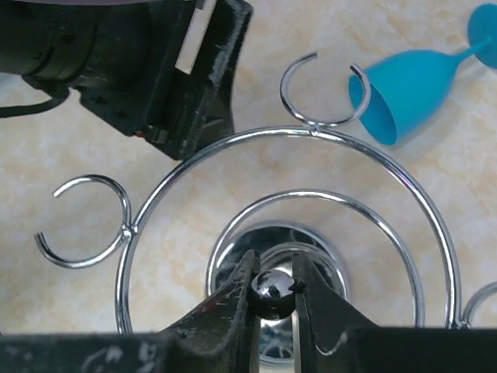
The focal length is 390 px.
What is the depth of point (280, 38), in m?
0.479
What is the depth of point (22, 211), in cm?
43.9
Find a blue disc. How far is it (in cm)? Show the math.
Position in the image: (492, 23)
Endpoints: (495, 5), (495, 68)
Span in the image = 68 − 5 = 63 px
Actual span ≈ 6.9 cm
Depth = focal length × actual span ÷ span in the image = 390 × 6.9 ÷ 63 = 42.7 cm
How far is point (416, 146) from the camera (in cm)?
43.6
